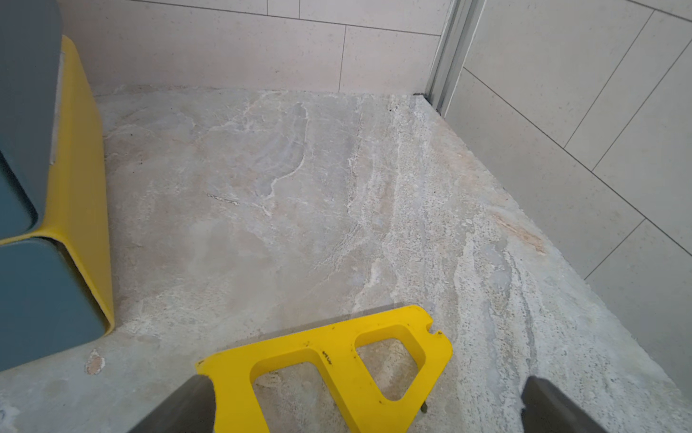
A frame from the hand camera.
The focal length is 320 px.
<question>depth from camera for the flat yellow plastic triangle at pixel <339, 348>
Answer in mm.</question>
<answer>Approx. 179 millimeters</answer>
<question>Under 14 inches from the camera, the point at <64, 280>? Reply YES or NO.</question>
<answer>YES</answer>
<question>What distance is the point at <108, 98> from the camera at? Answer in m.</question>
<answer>Approx. 0.35 meters</answer>
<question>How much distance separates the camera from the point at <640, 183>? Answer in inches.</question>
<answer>Approx. 10 inches</answer>
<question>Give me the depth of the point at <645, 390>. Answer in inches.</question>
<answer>Approx. 8 inches</answer>
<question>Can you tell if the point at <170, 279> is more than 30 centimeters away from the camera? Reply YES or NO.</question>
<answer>NO</answer>
